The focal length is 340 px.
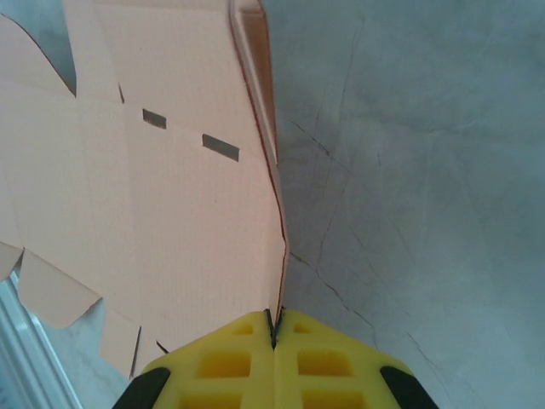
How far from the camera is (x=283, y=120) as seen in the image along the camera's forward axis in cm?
16.4

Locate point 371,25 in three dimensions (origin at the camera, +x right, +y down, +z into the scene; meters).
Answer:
(0.044, -0.076, 0.141)

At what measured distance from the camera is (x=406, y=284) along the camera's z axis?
146 millimetres

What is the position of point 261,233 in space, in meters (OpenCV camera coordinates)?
(-0.003, 0.011, 0.136)

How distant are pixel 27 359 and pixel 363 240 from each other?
31.7 cm

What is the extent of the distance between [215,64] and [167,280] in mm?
114

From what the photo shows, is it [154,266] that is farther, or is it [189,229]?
[154,266]

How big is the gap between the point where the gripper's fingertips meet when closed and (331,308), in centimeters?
7.8

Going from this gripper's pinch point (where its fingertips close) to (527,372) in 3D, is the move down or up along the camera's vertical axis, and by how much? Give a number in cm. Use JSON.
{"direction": "down", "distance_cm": 3.0}

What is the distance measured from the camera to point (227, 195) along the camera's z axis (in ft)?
0.46

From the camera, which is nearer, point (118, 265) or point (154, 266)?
point (154, 266)

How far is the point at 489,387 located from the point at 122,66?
0.21 metres

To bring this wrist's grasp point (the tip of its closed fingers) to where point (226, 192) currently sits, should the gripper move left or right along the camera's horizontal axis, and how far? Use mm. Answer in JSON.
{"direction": "left", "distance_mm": 19}

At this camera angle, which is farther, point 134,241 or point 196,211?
point 134,241

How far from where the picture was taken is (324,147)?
15.6 cm

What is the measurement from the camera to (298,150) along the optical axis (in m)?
0.16

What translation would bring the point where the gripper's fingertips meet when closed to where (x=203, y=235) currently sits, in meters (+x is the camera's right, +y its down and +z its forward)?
(-0.031, -0.021, 0.061)

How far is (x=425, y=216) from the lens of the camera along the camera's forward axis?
14.0cm

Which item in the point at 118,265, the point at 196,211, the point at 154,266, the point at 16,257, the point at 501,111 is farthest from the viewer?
the point at 16,257

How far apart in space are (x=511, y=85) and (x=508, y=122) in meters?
0.01

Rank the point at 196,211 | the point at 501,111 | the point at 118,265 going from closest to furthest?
the point at 501,111, the point at 196,211, the point at 118,265

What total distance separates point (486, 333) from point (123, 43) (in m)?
0.20

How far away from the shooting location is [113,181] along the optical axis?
184 millimetres

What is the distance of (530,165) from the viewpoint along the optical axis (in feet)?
0.40

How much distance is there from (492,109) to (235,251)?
116 millimetres

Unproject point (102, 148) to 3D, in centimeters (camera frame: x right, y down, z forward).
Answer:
(-9.1, -3.1, 18.2)

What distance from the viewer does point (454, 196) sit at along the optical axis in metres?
0.13
